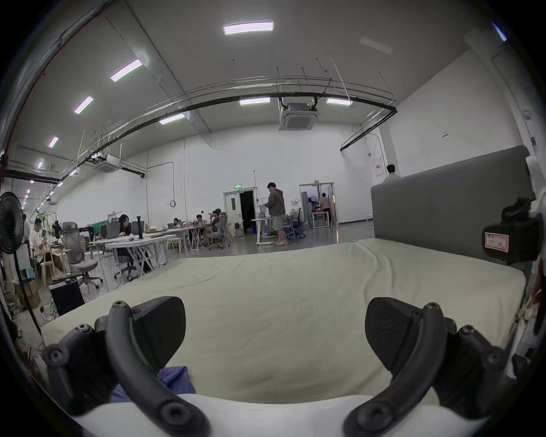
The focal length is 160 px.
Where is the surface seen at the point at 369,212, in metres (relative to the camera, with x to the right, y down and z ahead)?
(4.887, -0.337, 7.309)

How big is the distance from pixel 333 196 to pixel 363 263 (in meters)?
7.053

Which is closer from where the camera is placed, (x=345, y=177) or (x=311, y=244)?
(x=311, y=244)

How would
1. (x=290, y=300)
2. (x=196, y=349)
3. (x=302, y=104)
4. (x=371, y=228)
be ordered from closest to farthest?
(x=196, y=349), (x=290, y=300), (x=302, y=104), (x=371, y=228)

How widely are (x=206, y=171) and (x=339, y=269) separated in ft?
24.849

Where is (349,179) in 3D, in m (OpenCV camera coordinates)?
(3.770, -1.931, 7.299)

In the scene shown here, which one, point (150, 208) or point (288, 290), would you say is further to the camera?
point (150, 208)

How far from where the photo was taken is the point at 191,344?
320 mm

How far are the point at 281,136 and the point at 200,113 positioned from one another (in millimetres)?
3882

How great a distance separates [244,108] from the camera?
5.667 meters

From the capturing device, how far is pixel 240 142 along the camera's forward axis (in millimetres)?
7099

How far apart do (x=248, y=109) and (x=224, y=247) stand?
5593mm

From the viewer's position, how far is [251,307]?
53.2 centimetres

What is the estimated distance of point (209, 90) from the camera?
3848mm

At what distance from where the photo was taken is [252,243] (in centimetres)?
503.1

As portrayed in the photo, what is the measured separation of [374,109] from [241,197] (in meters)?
7.593

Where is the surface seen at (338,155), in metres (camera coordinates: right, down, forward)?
(3.259, -3.176, 7.250)

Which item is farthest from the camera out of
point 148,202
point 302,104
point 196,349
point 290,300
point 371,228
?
point 148,202

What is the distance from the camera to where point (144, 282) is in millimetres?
753

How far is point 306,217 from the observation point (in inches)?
290.59

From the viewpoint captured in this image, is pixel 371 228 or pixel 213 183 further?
pixel 213 183

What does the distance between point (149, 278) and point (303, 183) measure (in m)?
7.090

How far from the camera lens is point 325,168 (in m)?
7.263
